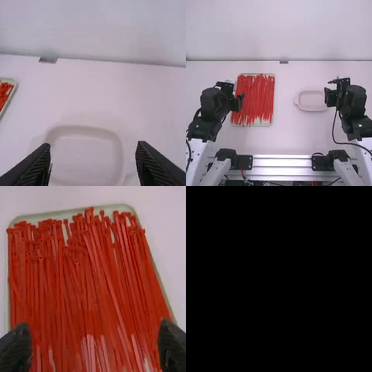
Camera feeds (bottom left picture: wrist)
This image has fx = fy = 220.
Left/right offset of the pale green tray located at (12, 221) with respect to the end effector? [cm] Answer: 16.4 left
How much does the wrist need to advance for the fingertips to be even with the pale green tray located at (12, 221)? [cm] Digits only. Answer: 35.4
